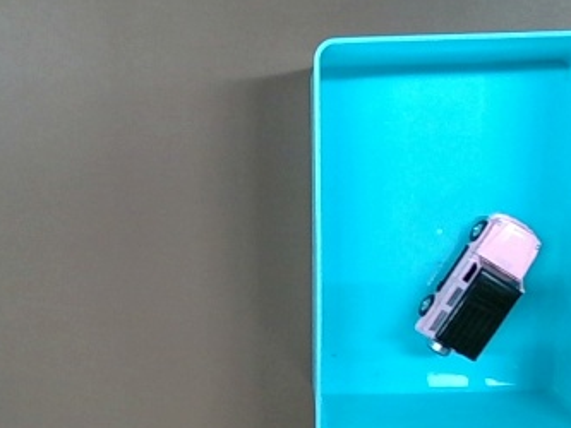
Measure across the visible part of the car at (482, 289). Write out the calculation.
Physical size ~ 5.2 cm
Endpoints: (451, 269), (510, 308)
Apparent size = sqrt((510 - 451)**2 + (308 - 269)**2) = 71 px
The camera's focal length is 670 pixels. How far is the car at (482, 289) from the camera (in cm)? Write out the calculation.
Depth = focal length * physical size / apparent size = 670 * 5.2 / 71 = 49.1 cm
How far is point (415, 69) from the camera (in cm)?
53.9
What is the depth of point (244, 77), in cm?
54.7
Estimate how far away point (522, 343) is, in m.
0.576
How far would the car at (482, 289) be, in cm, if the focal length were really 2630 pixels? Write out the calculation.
Depth = focal length * physical size / apparent size = 2630 * 5.2 / 71 = 192.6 cm
